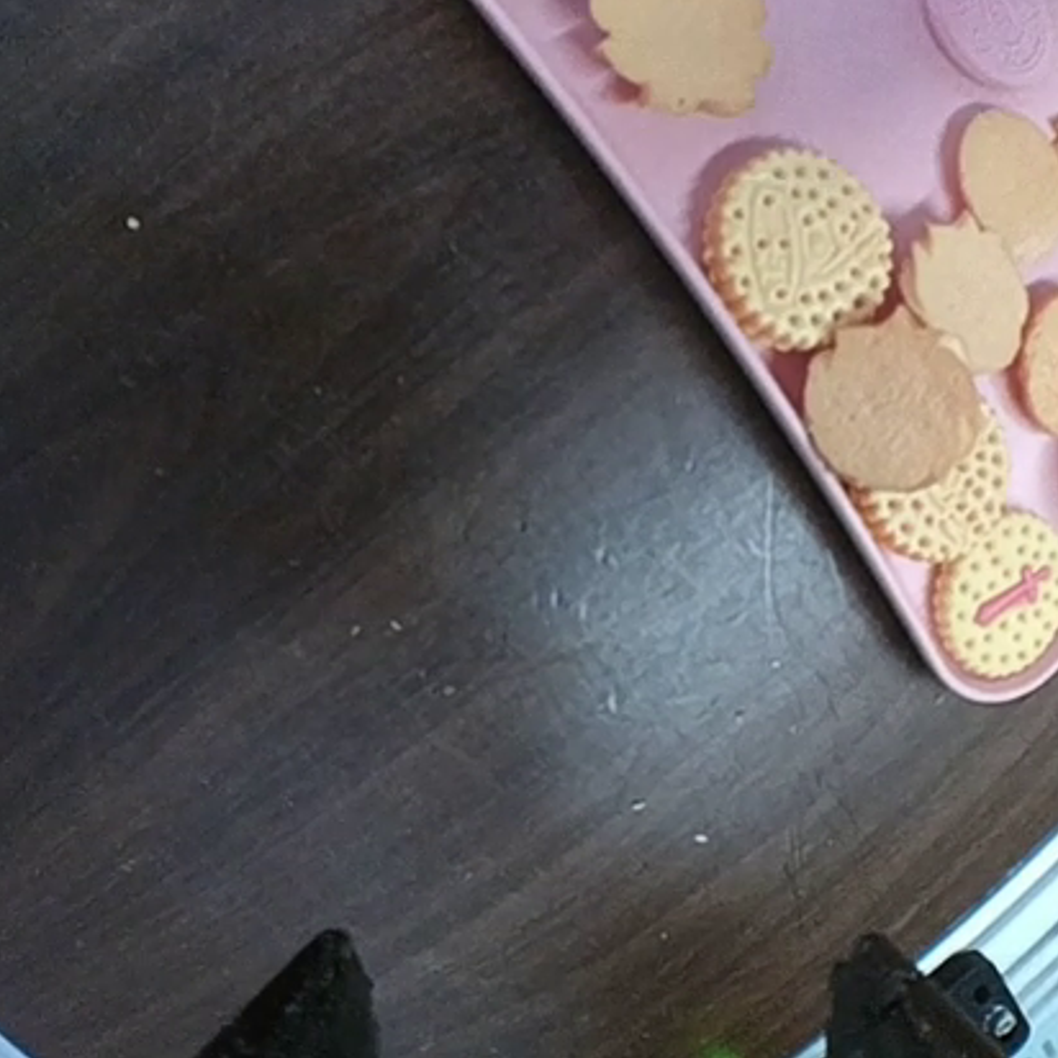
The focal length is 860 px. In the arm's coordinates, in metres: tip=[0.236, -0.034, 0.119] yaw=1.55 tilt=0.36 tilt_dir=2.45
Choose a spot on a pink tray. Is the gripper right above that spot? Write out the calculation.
Pink tray: pixel (864, 91)
Spot straight below the gripper: (494, 689)
Offset right in the image ≈ 0.094 m
Offset up in the image ≈ 0.150 m
Image right, in the arm's axes = (cos(yaw), sin(yaw)) = (cos(1.55), sin(1.55)) = (0.021, 1.000)
Image up, in the arm's axes = (-sin(yaw), cos(yaw)) = (-1.000, 0.021)
Move = offset right · image right + offset up · image up = 0.094 · (0.021, 1.000) + 0.150 · (-1.000, 0.021) = (-0.148, 0.097) m
New position = tip + move = (0.236, -0.034) + (-0.148, 0.097) = (0.088, 0.063) m
Distance to move = √((-0.148)² + 0.097²) = 0.177 m
Lined up (within 0.02 m)? 0.177 ≥ 0.02, so no
